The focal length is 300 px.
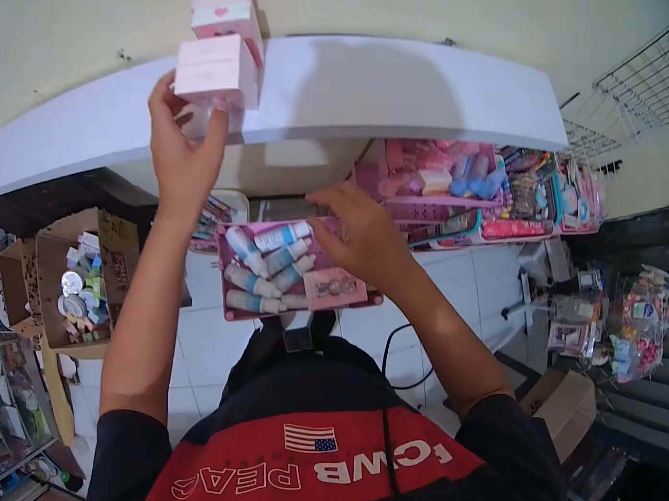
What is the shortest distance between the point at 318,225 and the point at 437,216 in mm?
645

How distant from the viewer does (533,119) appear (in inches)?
13.84

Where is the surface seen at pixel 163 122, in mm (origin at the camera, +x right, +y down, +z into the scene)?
(-165, -126, 235)

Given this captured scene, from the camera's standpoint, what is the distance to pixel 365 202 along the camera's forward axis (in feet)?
1.070

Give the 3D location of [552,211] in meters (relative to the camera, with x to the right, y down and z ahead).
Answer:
(0.771, -0.119, 0.817)

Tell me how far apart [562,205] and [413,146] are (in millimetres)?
710

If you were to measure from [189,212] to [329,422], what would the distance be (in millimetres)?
274

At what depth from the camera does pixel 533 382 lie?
3.482ft

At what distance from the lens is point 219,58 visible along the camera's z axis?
0.222 metres

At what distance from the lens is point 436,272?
1.613m

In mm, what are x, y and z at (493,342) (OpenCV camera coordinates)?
(936, 538, 1478)

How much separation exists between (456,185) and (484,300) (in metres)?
1.193

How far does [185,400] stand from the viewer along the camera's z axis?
1179mm

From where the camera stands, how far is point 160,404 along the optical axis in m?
0.256

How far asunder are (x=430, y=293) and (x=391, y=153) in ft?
1.092

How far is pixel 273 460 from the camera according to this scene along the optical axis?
22.4cm

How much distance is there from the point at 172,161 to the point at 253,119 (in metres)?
0.126

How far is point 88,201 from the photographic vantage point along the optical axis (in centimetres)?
62.3
